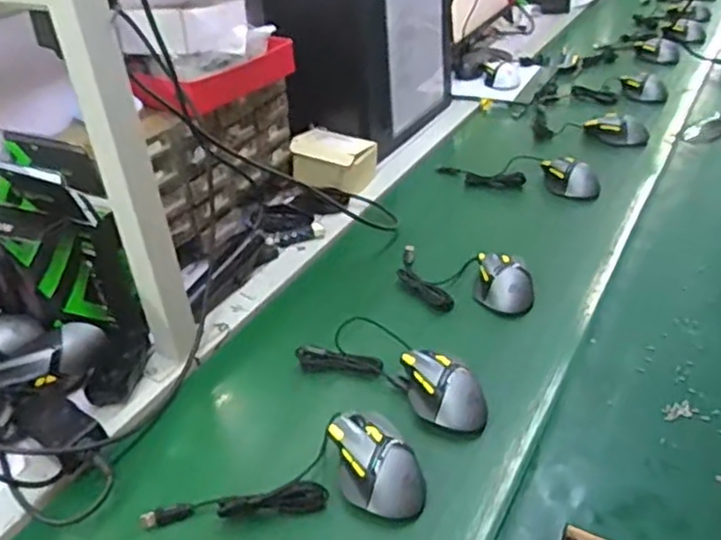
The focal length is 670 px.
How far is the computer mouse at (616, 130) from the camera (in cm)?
145.5
